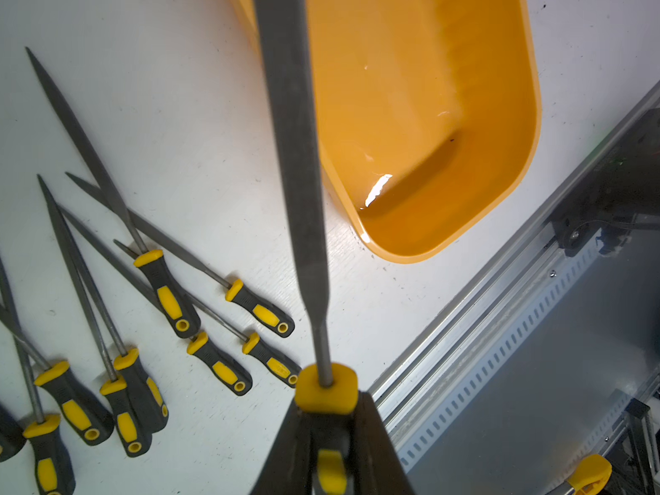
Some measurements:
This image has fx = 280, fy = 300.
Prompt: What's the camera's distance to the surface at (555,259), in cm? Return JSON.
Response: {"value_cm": 34.9}

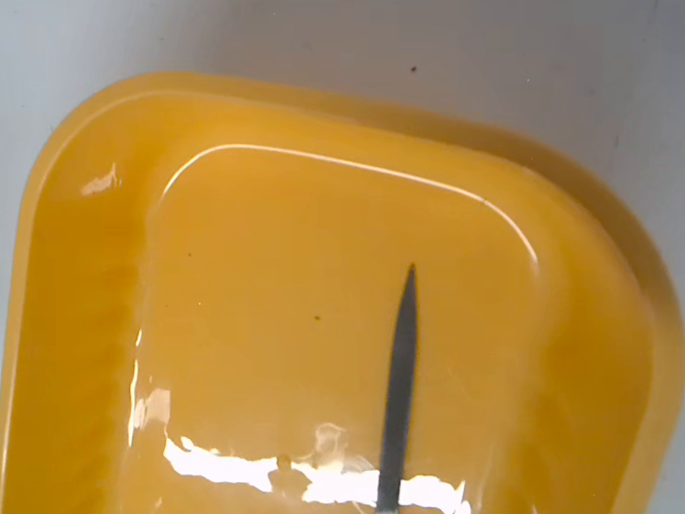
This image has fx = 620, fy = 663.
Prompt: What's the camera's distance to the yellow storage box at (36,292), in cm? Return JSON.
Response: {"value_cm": 17.5}

